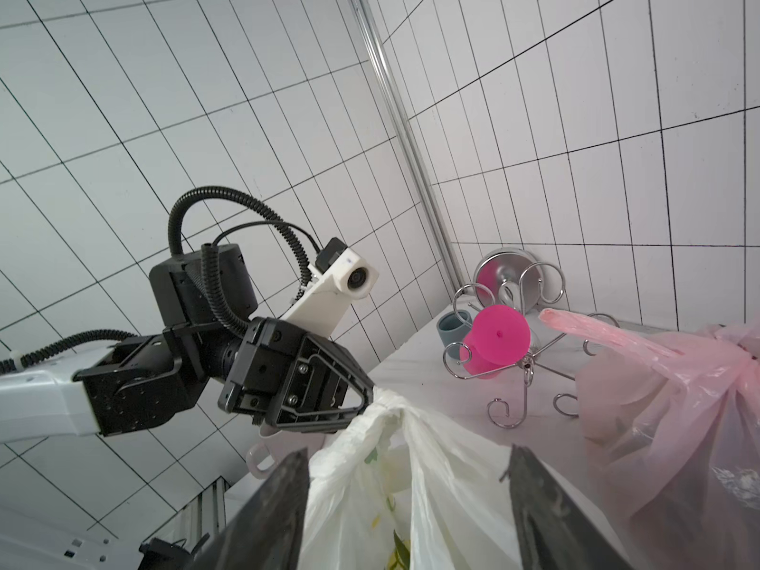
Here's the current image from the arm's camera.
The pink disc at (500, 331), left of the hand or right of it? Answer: Right.
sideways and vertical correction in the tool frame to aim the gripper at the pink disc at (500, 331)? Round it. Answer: 12 cm right, 15 cm down.
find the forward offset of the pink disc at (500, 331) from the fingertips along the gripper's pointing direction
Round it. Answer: 29 cm.
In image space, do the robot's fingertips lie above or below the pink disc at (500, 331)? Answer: Below.
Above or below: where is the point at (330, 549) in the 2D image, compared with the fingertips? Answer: Below.
